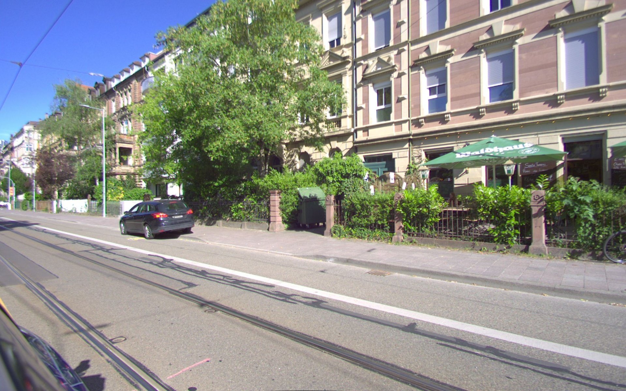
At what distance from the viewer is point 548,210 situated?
7400 mm

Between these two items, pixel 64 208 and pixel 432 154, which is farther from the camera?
pixel 64 208

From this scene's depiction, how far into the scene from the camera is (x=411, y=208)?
371 inches

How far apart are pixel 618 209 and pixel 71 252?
46.6ft

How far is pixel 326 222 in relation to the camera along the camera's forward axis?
14.1m

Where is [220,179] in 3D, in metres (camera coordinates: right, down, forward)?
(-4.40, -0.73, 16.30)

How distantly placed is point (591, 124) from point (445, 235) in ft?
23.8

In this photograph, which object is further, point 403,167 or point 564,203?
point 403,167

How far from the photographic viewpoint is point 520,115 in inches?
502

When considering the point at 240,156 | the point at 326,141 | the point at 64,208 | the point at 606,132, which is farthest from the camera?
the point at 64,208

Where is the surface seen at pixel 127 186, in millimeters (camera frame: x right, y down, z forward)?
(-20223, -881, 36356)

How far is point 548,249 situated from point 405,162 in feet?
29.2

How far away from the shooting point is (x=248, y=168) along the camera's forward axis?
55.4 feet

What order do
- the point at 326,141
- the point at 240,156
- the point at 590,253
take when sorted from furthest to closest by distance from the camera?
1. the point at 326,141
2. the point at 240,156
3. the point at 590,253

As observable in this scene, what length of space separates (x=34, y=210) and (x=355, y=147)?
4903cm

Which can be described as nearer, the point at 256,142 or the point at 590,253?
the point at 590,253

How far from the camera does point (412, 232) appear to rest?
32.2 feet

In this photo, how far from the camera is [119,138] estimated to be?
3666cm

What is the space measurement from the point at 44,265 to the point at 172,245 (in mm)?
4150

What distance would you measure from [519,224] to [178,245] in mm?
10512

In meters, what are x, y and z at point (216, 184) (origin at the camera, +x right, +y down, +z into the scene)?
(-4.55, -0.49, 16.12)

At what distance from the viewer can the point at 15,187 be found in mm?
63306

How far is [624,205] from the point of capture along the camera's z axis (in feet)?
21.6
